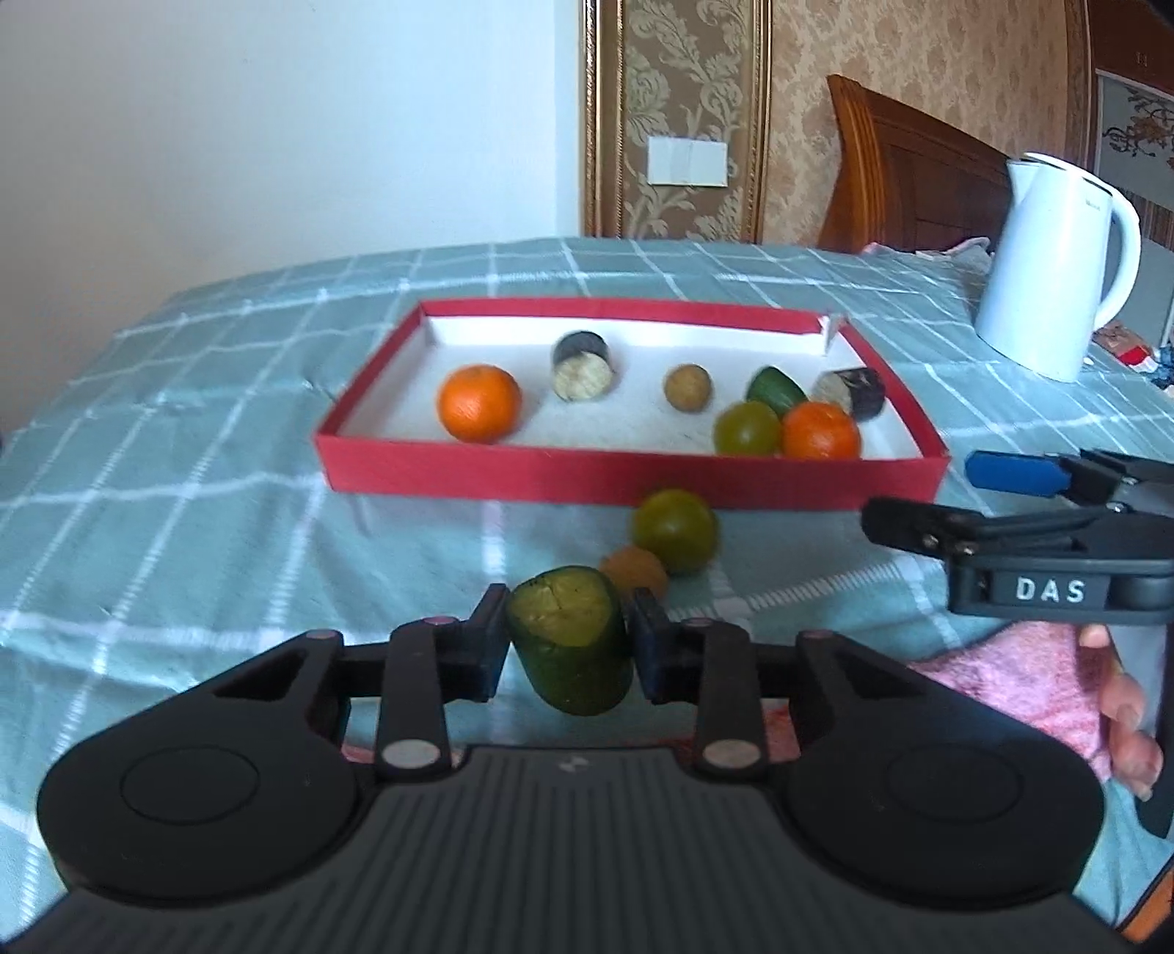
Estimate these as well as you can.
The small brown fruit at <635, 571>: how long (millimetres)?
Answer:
I make the small brown fruit at <635, 571> about 26 mm.
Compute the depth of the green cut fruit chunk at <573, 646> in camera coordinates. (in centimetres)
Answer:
12.7 cm.
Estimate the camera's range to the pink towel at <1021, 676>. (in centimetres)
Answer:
It's 14.5 cm away.
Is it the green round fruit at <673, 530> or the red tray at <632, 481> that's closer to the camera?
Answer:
The closer one is the green round fruit.
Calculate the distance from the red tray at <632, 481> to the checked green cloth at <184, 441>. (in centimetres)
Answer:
Just about 28.9 cm.
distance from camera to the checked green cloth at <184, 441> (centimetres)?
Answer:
Approximately 29.6 cm.
